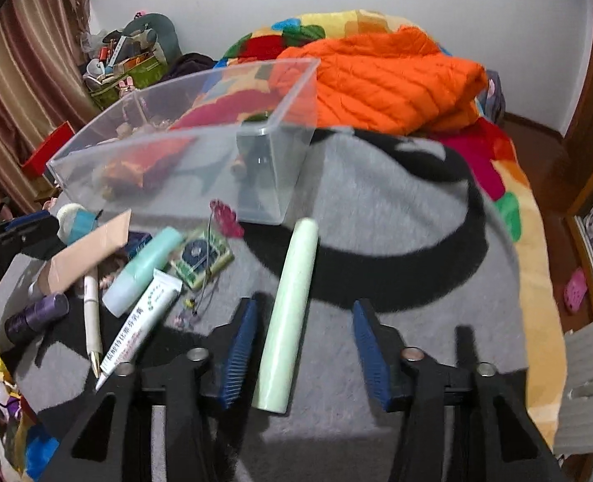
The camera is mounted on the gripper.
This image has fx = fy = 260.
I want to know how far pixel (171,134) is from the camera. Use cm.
approximately 12.3 centimetres
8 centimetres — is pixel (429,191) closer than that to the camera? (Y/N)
N
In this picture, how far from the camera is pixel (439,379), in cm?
approximately 6.1 centimetres
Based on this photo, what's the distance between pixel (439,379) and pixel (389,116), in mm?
approximately 396 millimetres
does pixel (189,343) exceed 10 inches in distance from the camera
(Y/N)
N
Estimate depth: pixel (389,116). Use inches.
approximately 14.0 inches
